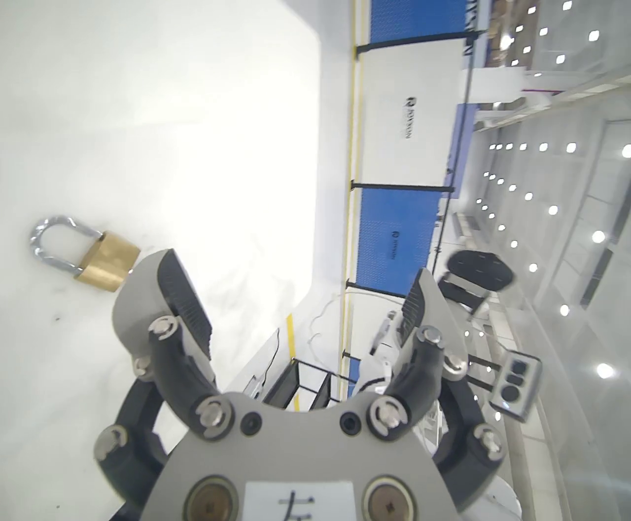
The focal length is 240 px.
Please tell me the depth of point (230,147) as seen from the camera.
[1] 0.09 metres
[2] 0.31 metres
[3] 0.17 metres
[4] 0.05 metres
2
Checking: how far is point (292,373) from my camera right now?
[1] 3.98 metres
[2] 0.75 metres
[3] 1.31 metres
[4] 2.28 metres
4
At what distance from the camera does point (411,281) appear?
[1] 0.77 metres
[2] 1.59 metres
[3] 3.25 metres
3
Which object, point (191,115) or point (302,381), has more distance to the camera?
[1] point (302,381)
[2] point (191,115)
1
